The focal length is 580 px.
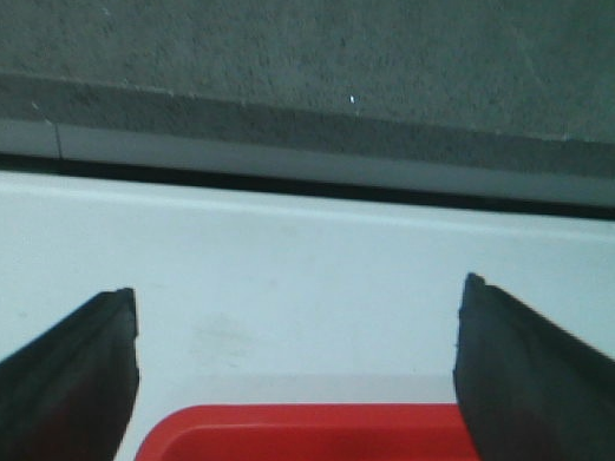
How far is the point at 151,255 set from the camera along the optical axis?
42.1 centimetres

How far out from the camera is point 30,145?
430mm

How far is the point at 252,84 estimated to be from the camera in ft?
1.345

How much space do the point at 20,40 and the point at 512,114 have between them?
365 millimetres

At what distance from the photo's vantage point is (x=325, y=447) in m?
0.350

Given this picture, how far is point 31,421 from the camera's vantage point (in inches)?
2.87

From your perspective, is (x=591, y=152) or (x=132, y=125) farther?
(x=591, y=152)

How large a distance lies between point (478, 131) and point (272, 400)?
24.6cm

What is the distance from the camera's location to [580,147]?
18.28 inches

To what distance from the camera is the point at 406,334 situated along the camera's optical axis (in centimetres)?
42.9

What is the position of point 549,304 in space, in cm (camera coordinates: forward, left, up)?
(47.5, -19.3, -5.9)

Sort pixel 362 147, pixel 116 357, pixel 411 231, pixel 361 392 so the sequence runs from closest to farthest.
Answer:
pixel 116 357, pixel 361 392, pixel 362 147, pixel 411 231

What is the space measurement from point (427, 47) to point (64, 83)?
0.965ft

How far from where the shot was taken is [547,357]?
0.282 feet

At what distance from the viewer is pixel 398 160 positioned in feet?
1.512

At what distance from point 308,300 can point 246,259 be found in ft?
0.183

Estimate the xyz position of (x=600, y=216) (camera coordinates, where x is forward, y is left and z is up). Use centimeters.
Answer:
(56.1, -27.8, 1.4)

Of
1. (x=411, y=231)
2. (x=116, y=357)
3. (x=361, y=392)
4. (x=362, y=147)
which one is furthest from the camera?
(x=411, y=231)

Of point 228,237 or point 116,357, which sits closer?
point 116,357

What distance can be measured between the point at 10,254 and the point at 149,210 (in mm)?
99

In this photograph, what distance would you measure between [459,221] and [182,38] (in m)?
0.278

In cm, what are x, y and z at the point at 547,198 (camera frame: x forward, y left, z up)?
(53.5, -21.9, 3.0)
